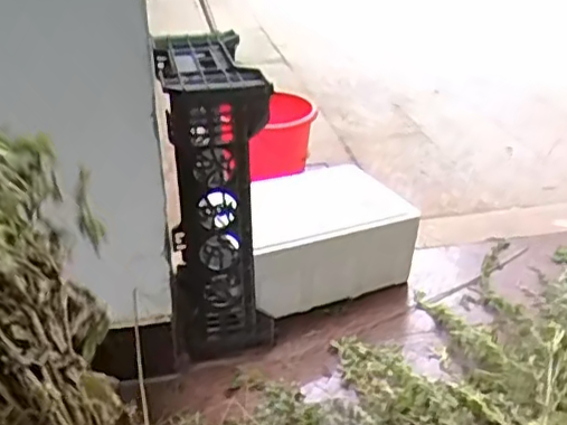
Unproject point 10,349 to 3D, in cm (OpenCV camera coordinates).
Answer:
(-15.2, 7.6, 37.8)

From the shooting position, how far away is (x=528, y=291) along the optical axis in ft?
4.543

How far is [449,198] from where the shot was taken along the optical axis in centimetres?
181.5

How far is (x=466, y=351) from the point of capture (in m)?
1.204

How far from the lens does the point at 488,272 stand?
4.698ft

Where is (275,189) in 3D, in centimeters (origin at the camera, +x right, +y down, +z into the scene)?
(-1.5, -4.5, 132.1)

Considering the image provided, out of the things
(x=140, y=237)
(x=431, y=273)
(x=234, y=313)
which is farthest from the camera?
(x=431, y=273)

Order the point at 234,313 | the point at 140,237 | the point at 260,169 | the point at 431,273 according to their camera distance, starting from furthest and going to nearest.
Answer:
the point at 260,169
the point at 431,273
the point at 234,313
the point at 140,237

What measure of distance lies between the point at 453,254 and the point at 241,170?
62.0 centimetres

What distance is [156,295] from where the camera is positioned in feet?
3.636

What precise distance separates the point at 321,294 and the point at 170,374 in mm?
336

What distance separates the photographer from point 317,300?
1.358 metres

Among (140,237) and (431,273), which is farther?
(431,273)

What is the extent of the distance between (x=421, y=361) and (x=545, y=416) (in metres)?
0.303

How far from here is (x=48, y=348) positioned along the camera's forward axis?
0.391 meters

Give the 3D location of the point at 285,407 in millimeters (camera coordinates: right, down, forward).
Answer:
(4, 307, 1065)

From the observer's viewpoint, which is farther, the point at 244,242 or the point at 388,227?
the point at 388,227

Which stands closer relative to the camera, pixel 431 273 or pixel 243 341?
pixel 243 341

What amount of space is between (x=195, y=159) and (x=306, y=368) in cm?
43.0

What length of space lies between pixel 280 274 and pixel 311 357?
0.577ft

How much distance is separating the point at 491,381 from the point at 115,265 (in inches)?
25.67

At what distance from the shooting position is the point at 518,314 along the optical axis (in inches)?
51.36

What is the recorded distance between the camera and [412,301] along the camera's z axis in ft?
4.521
